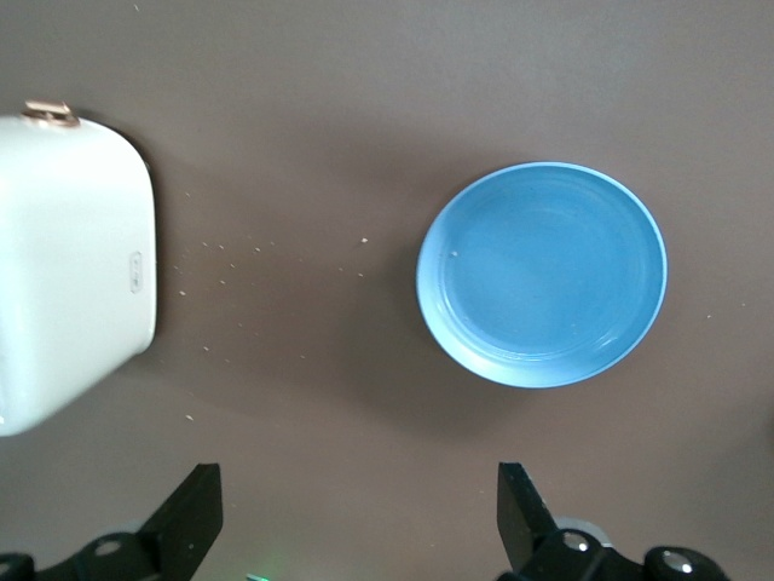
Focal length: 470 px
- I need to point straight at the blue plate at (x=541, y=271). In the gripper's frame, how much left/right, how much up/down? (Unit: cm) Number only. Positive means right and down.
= [13.8, -6.2]
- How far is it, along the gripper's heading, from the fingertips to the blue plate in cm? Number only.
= 24.2
